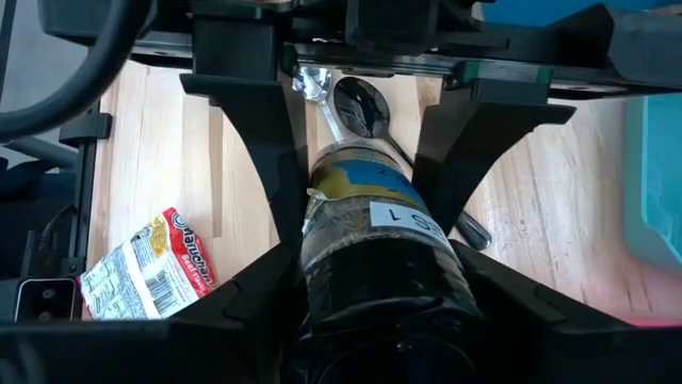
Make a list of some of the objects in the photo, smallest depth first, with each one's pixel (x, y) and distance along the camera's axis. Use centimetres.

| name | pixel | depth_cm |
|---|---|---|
| teal plastic bin | [653, 136] | 24.1 |
| black plastic spoon | [362, 109] | 27.5 |

